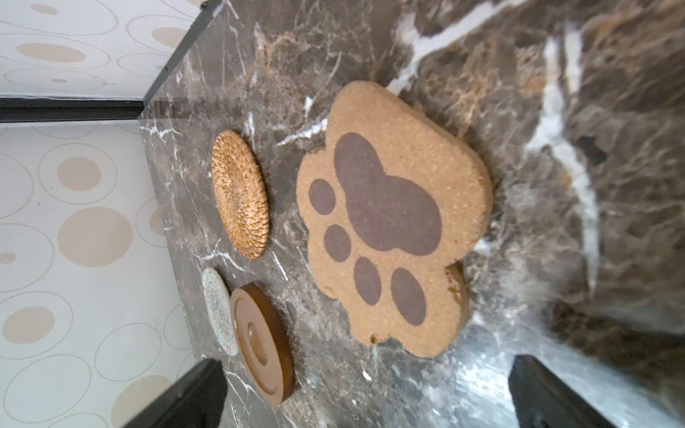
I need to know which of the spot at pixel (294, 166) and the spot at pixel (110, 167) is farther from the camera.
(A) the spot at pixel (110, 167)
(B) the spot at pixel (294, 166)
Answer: A
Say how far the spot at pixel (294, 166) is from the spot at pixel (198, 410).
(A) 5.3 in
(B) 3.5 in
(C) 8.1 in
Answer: A
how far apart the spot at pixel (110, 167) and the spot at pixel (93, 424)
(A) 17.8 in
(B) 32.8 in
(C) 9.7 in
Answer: A
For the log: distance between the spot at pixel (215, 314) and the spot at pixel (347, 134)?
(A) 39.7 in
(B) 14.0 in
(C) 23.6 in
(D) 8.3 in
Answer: B
